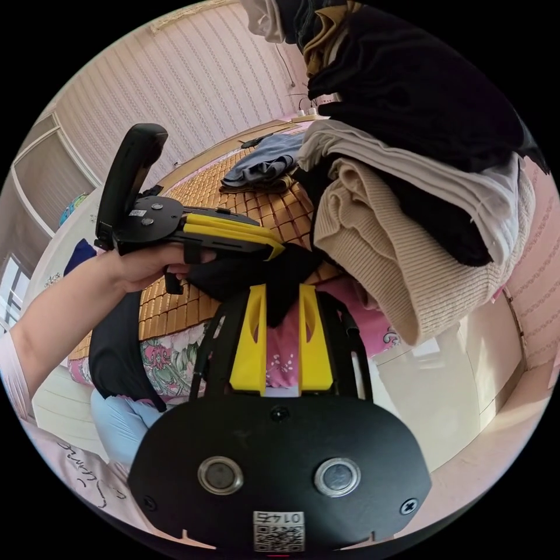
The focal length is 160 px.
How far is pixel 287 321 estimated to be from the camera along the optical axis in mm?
209

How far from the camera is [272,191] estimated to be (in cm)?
33.9

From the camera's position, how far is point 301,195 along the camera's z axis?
0.308 metres

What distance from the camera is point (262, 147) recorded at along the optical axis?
0.434 metres

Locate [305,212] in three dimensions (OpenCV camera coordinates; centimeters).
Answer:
(4.4, -13.4, 28.2)

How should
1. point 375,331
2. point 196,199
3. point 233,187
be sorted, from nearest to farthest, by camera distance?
1. point 375,331
2. point 233,187
3. point 196,199

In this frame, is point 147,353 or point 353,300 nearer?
point 353,300

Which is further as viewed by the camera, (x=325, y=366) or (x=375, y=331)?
(x=375, y=331)

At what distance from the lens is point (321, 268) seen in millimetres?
214

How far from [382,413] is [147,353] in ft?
1.228

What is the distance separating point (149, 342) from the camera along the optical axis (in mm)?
251

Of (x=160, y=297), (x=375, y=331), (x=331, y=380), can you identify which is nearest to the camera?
(x=331, y=380)

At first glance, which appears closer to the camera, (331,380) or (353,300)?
(331,380)

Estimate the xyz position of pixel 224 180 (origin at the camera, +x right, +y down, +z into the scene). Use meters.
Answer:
(-0.177, -0.320, 0.425)

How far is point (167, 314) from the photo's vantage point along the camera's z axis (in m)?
0.264

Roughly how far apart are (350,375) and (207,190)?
67.5cm

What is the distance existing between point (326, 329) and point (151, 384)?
35.8 cm

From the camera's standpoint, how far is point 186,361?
0.712 ft

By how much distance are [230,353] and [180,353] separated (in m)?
0.224

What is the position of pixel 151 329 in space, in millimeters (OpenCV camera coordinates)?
(-262, 88, 260)

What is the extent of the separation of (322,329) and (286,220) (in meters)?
0.252

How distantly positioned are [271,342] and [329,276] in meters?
0.114

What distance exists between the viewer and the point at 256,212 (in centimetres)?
33.0
